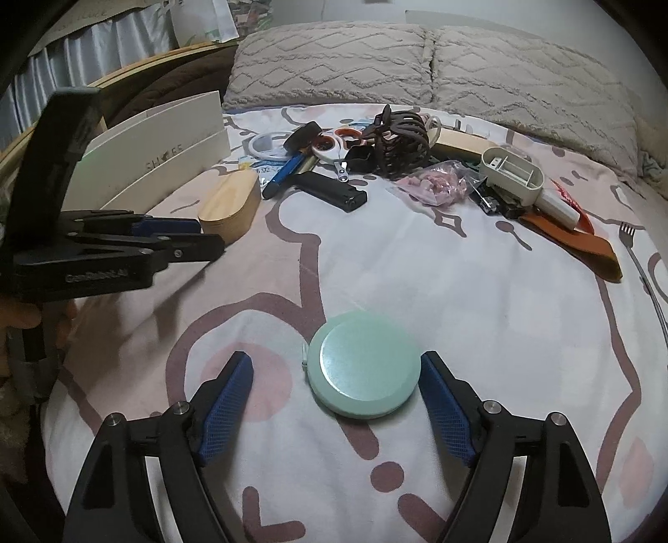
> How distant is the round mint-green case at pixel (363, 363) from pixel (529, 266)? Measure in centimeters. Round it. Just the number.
13
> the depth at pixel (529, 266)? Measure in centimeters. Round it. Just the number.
14
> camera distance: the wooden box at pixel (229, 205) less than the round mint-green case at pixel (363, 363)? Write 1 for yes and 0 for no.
0
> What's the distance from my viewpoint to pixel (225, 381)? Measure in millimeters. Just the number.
88
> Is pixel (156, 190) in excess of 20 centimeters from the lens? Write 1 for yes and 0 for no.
1
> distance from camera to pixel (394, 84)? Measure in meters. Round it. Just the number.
0.49
